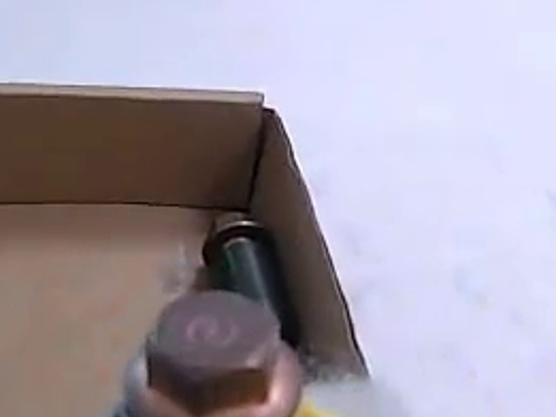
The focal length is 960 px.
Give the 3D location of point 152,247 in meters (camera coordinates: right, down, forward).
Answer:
(-0.038, 0.012, 0.288)

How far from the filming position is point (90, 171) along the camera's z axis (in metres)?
0.292

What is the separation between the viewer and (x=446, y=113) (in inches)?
13.89

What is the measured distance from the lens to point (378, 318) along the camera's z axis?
0.914ft

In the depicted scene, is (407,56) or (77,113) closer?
(77,113)

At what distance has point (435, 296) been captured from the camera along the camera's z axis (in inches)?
11.33

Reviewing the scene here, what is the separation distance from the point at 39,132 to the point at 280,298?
3.47 inches

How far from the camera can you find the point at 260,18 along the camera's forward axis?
38.2 centimetres

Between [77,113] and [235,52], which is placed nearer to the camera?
[77,113]

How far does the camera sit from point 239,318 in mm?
118

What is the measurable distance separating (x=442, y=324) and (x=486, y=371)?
0.74 inches

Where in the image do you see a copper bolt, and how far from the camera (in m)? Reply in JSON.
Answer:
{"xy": [211, 356], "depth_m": 0.112}

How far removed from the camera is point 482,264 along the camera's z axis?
0.985 feet

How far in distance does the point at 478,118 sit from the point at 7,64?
17.0 centimetres

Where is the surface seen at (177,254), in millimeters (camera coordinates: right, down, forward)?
(-30, 14, 288)

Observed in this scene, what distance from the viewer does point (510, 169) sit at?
1.102 ft

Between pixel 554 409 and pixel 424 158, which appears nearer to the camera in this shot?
pixel 554 409

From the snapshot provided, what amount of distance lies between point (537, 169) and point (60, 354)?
0.178 meters
